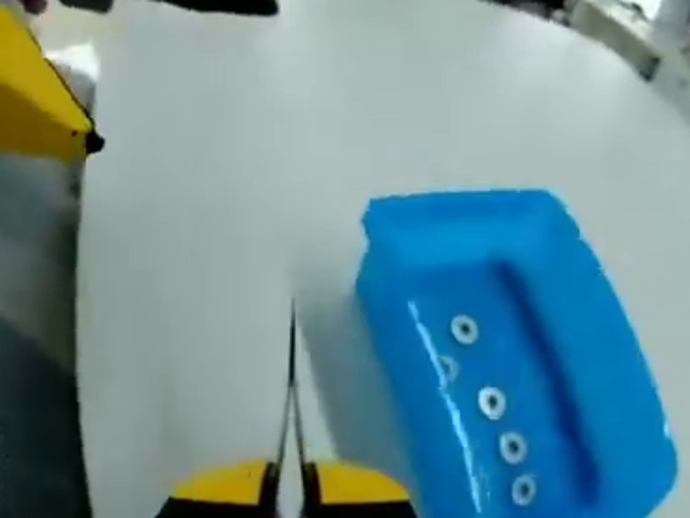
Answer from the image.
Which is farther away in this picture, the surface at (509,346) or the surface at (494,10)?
the surface at (494,10)
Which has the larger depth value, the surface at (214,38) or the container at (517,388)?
the surface at (214,38)
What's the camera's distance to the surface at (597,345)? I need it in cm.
17.3 cm
